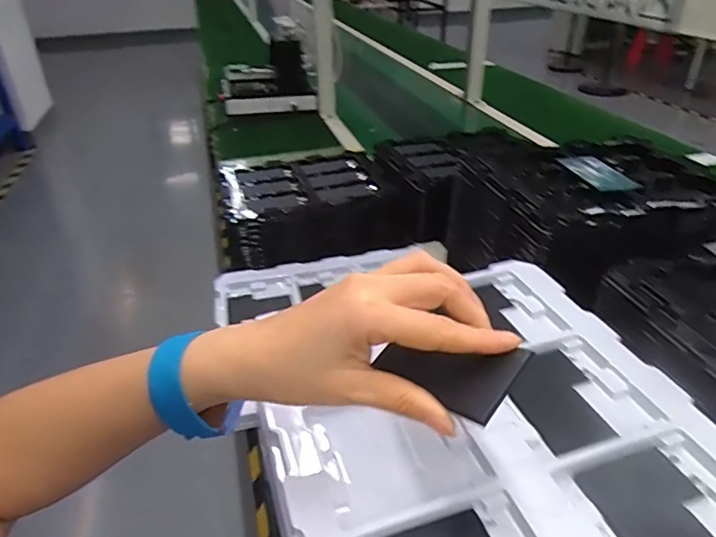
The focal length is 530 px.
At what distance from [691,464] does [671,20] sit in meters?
0.305

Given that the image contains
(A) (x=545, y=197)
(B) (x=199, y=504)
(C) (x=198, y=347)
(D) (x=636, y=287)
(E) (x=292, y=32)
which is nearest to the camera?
(C) (x=198, y=347)

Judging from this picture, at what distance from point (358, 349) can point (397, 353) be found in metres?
0.053

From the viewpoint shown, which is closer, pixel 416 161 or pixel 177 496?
pixel 177 496

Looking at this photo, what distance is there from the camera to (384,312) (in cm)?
25.8

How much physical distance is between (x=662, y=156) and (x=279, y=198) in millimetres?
548

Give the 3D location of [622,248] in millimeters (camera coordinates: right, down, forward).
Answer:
(280, -21, 556)

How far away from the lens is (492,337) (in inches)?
10.48

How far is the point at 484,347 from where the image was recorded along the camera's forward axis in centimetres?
26.5

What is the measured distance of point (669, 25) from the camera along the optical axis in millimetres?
379

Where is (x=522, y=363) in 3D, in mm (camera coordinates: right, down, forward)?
(82, 47, 262)

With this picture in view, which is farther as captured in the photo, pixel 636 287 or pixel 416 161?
pixel 416 161

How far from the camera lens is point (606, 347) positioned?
40.7 cm

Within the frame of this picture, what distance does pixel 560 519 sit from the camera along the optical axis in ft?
0.958

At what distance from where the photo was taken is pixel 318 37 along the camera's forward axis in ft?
4.566

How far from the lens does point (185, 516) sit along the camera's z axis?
0.667 meters

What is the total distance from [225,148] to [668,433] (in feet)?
4.220

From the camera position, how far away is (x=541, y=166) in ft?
2.229

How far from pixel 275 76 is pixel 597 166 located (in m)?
1.065

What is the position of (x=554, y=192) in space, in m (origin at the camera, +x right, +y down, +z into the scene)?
(0.226, -0.088, 0.605)

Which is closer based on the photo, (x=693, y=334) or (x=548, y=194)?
(x=693, y=334)

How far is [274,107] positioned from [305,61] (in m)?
0.149

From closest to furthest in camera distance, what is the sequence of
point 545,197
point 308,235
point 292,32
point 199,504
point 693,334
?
1. point 693,334
2. point 545,197
3. point 199,504
4. point 308,235
5. point 292,32
